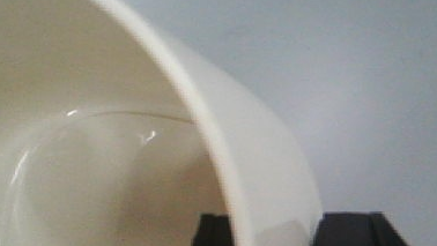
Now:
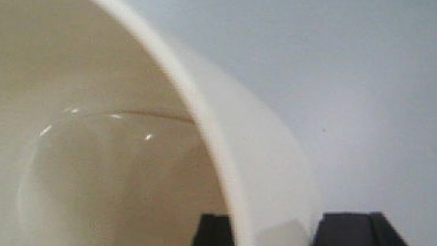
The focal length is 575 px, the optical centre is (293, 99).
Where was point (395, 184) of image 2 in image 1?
[374, 85]
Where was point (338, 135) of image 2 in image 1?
[323, 51]
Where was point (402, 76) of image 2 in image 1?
[378, 3]
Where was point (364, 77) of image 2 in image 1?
[345, 5]
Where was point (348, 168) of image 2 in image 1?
[333, 75]
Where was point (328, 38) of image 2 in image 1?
out of view
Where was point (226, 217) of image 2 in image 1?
on the gripper
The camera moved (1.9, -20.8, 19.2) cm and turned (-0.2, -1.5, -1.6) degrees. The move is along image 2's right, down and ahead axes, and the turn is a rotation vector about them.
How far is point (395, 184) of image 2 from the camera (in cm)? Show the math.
Match in image 1: (374, 85)
Lens distortion: small
Corrected for the turn = (374, 85) rotated by (0.2, 1.5, 1.6) degrees = (390, 85)
Disparity in y = 85 - 184 = -99 px
Pixels from centre = 85 - 99 = -14 px
Depth = (focal length * move down - pixels from centre * move ahead) / disparity = (575 * (-20.8) - (-14) * 19.2) / (-99) = (-11960 - (-268.8)) / (-99) = -11691.2 / (-99) = 118.1 cm
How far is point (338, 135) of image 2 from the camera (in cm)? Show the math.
Match in image 1: (323, 51)
Lens distortion: small
Corrected for the turn = (323, 51) rotated by (0.2, 1.5, 1.6) degrees = (339, 50)
Disparity in y = 50 - 135 = -85 px
Pixels from centre = 50 - 99 = -49 px
Depth = (focal length * move down - pixels from centre * move ahead) / disparity = (575 * (-20.8) - (-49) * 19.2) / (-85) = (-11960 - (-940.8)) / (-85) = -11019.2 / (-85) = 129.6 cm
